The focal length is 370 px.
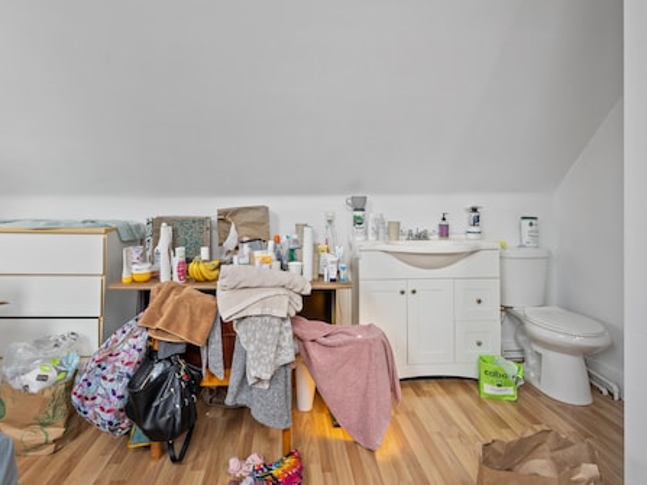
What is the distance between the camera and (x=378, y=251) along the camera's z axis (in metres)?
2.46

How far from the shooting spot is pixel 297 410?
219cm

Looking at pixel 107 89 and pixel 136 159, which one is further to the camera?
pixel 136 159

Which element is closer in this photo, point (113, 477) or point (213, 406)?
point (113, 477)

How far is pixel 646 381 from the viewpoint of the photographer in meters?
1.27

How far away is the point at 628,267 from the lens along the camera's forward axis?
1.35m

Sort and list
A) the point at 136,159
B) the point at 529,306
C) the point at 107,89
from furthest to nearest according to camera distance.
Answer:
1. the point at 529,306
2. the point at 136,159
3. the point at 107,89

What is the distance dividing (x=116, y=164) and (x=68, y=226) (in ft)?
1.61

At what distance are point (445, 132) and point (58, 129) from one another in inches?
94.1

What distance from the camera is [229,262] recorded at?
237 cm

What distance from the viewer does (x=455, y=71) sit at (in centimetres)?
209

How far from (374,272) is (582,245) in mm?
1489

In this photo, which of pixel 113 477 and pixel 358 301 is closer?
pixel 113 477

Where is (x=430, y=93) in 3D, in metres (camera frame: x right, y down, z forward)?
(0.61, -0.87, 2.17)

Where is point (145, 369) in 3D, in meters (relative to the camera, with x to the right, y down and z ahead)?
(-0.83, 0.59, 1.67)

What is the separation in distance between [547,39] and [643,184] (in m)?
1.18

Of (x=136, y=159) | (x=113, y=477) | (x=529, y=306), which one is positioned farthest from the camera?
(x=529, y=306)

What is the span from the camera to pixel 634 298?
1.31 meters

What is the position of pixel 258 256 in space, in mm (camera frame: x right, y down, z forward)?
(-394, 82, 2155)

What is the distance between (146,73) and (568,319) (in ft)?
9.45

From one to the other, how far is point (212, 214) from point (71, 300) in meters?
1.03

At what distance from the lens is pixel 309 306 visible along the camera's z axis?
2.47 meters

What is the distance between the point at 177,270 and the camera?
2.10m
